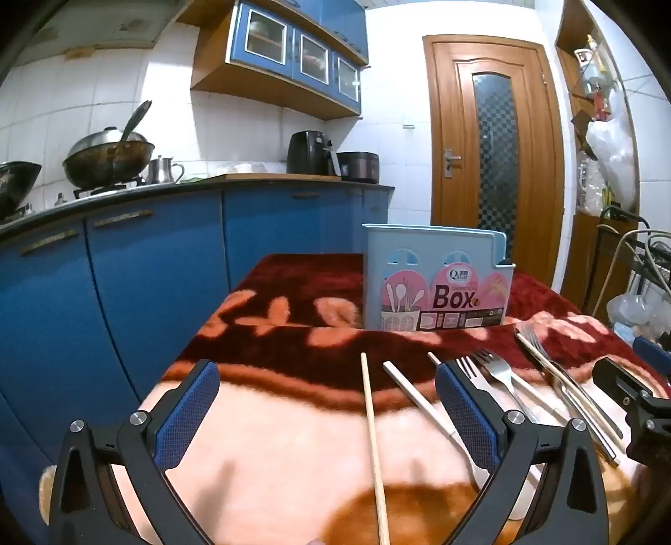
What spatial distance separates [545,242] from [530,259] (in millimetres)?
146

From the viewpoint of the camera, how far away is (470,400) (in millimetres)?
74

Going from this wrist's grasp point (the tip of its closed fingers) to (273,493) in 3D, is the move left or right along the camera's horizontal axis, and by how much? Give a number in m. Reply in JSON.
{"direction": "left", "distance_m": 0.030}

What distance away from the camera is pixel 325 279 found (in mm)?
425

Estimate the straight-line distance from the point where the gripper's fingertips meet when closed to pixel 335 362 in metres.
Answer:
0.10

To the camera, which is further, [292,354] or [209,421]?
[292,354]

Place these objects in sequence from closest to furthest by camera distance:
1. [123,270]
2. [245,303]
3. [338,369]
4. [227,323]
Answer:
[338,369] < [227,323] < [245,303] < [123,270]

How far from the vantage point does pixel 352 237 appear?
1.31 metres

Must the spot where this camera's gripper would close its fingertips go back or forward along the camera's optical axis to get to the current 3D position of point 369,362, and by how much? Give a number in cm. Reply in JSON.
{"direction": "forward", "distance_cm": 8.9}

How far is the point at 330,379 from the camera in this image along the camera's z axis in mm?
201

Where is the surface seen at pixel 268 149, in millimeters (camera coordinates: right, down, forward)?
(-355, -800, 1325)

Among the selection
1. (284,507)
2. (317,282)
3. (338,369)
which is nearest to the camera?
(284,507)

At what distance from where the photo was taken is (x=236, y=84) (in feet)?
2.92

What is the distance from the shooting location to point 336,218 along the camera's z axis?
1.15 m

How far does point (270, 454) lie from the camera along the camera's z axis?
132mm

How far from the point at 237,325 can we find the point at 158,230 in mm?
415

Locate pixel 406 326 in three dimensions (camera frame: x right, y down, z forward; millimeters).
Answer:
(84, 43, 274)

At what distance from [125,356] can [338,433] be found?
23.66 inches

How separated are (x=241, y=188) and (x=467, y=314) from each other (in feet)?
2.21

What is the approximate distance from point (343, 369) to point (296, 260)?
35.4cm

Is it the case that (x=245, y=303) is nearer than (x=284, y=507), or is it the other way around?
(x=284, y=507)

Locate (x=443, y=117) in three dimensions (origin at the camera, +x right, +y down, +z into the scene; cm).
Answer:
(70.6, -105.7, 124.8)

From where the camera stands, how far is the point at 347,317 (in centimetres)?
32.4

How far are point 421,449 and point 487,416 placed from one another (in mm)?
93

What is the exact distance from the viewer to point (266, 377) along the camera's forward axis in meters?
0.20

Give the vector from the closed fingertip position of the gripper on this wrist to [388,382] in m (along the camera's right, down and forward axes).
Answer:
(0.048, 0.042, 0.065)

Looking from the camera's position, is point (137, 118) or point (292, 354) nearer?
point (292, 354)
